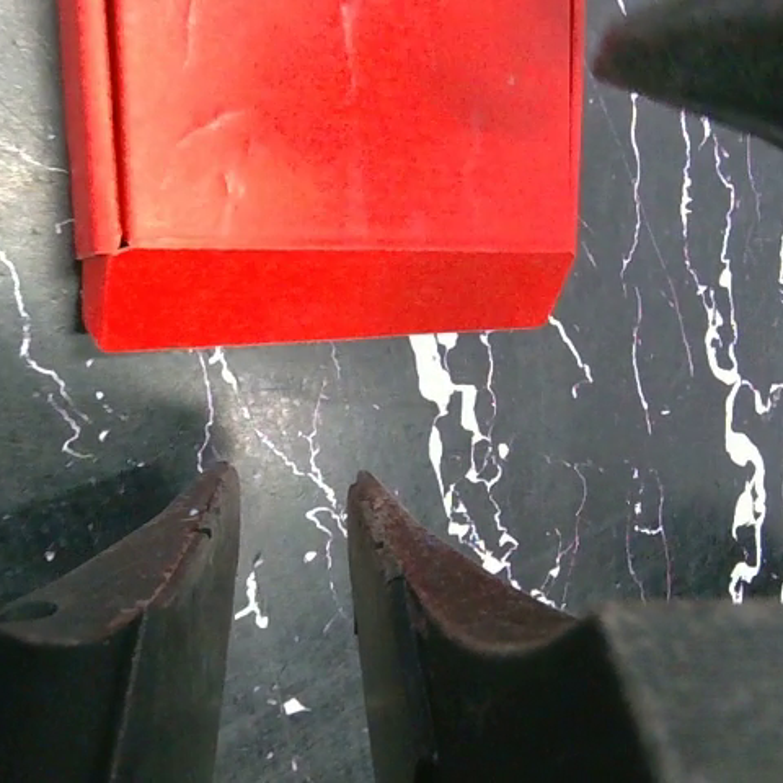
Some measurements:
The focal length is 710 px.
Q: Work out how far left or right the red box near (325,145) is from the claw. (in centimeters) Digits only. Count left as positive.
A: -0.8
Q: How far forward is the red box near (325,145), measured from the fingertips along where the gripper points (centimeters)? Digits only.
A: 5.3
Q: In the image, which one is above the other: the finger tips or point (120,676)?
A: the finger tips
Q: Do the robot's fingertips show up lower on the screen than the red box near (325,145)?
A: yes
